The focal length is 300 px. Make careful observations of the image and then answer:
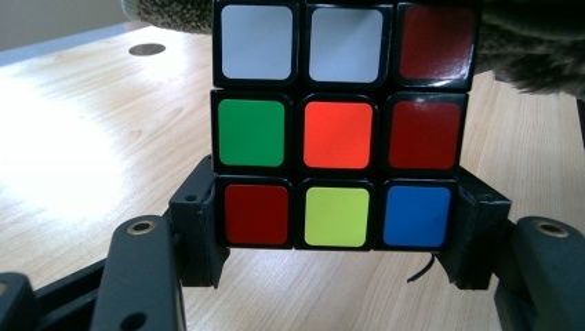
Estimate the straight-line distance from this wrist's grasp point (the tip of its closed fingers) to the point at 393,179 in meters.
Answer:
0.040

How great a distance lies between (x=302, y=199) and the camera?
79mm

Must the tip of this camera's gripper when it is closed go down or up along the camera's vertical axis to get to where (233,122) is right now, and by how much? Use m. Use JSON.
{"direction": "up", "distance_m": 0.018}

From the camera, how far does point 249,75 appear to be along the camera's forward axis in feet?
0.239

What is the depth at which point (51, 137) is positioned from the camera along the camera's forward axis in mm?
261

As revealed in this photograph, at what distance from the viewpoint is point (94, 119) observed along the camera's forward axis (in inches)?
11.22

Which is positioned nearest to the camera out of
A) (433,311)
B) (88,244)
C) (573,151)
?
(433,311)

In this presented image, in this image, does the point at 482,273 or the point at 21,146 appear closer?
the point at 482,273

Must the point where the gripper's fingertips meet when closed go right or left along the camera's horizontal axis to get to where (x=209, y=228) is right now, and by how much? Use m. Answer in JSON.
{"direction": "left", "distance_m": 0.031}

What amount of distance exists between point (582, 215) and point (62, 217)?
0.368 m

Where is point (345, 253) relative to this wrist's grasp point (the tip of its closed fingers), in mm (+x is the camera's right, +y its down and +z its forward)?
(24, 47, 74)

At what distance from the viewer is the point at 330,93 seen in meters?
0.074

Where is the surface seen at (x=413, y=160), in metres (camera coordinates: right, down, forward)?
(0.031, -0.001, 0.076)

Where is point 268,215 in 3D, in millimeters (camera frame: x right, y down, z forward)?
(-6, 13, 81)

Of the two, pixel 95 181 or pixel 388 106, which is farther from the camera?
pixel 95 181

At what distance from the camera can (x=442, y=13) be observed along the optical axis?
0.068 m

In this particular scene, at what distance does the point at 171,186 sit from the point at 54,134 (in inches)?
5.37

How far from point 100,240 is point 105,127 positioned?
133mm

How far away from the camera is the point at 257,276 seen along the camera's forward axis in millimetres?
173

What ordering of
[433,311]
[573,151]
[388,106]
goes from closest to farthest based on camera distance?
[388,106] < [433,311] < [573,151]

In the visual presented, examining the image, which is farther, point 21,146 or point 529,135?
point 529,135

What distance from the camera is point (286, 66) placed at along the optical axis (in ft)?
0.237

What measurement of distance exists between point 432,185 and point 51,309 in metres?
0.090

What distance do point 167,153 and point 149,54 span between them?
23.0cm

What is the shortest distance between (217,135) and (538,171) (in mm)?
293

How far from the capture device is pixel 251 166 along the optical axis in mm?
79

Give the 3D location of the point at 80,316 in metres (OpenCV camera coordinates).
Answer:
(-0.043, 0.031, 0.060)
